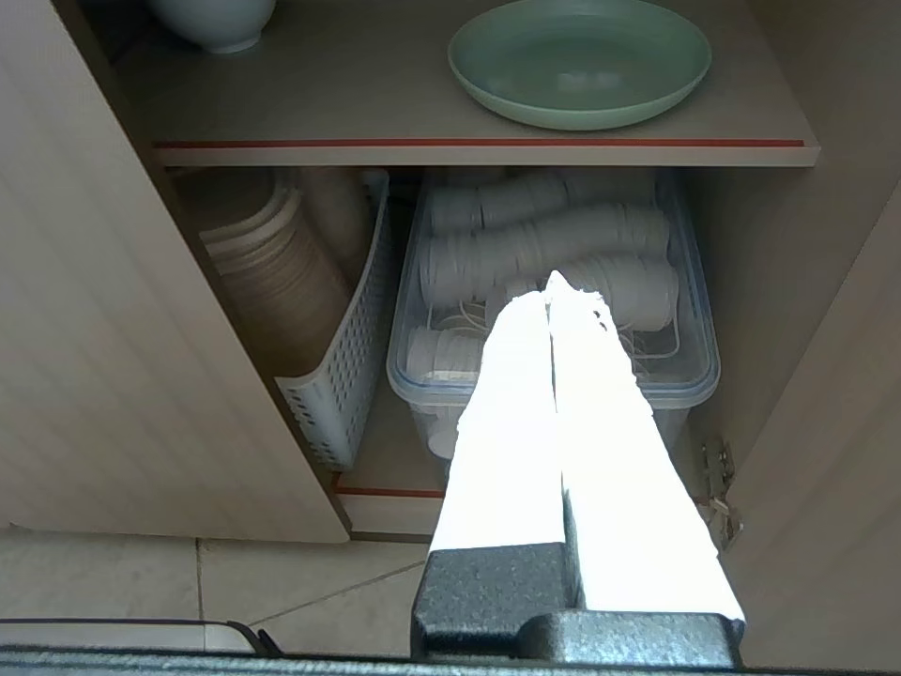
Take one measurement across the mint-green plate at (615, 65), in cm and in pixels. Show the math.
True size ≈ 20.1 cm
Edges: (450, 65), (709, 65)
Size in the image = 709 - 450 = 259 px
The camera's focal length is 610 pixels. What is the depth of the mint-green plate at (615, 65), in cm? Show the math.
Distance from the camera = focal length × true size / size in the image = 610 × 20.1 / 259 = 47.3 cm
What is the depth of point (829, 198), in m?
0.411
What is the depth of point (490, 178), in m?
0.744
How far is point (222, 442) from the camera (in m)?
0.543
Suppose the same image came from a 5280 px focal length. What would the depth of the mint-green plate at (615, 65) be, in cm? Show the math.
Distance from the camera = focal length × true size / size in the image = 5280 × 20.1 / 259 = 409.8 cm
